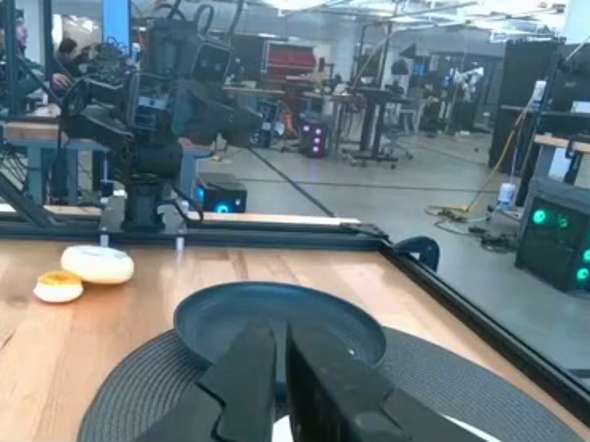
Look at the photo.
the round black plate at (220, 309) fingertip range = 40.6 centimetres.
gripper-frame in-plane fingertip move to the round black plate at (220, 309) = Left 1.3 centimetres; down 16.1 centimetres.
